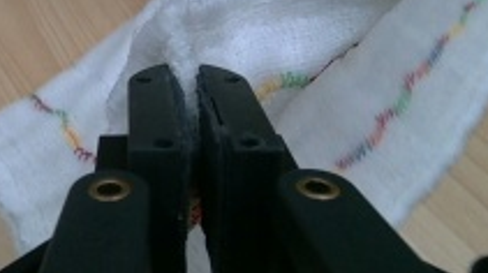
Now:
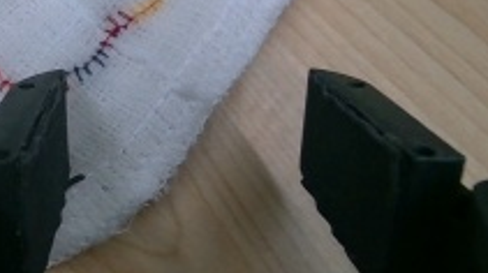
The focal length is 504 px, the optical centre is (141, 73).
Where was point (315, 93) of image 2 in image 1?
on the gripper
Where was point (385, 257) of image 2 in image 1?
on the gripper
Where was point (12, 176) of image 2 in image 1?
on the gripper
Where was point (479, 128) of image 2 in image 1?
out of view
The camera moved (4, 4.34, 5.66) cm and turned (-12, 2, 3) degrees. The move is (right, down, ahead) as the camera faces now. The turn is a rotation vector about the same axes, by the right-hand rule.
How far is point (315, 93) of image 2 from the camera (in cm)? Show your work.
Match in image 1: it moves with the camera, so can't triangulate
Estimated depth ~ 9.0 cm
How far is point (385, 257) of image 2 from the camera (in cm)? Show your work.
Match in image 1: it moves with the camera, so can't triangulate
Estimated depth ~ 6.9 cm
